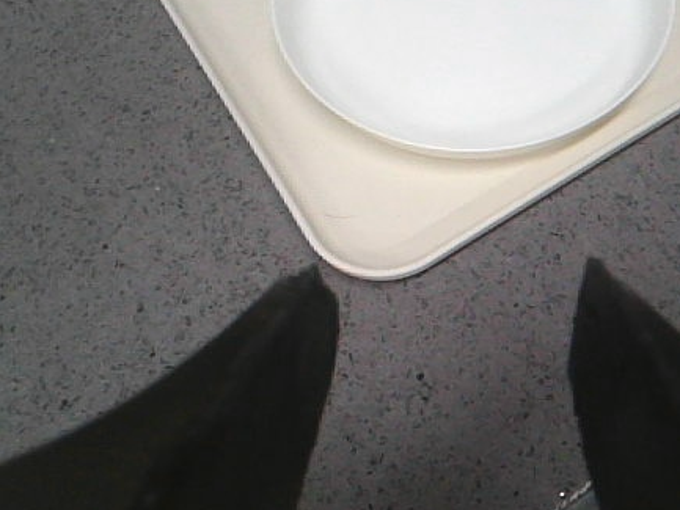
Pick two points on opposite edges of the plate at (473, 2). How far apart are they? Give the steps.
Physical size ≈ 18.2 cm
Edge pixels: (272, 4), (672, 4)
Size in the image = 672 − 272 = 400 px
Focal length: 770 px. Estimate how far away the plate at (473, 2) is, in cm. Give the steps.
Depth = focal length × physical size ÷ size in the image = 770 × 18.2 ÷ 400 = 35.0 cm
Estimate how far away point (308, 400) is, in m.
0.111
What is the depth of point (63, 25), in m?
0.374
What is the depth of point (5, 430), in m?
0.273
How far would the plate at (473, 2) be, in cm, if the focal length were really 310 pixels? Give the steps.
Depth = focal length × physical size ÷ size in the image = 310 × 18.2 ÷ 400 = 14.1 cm
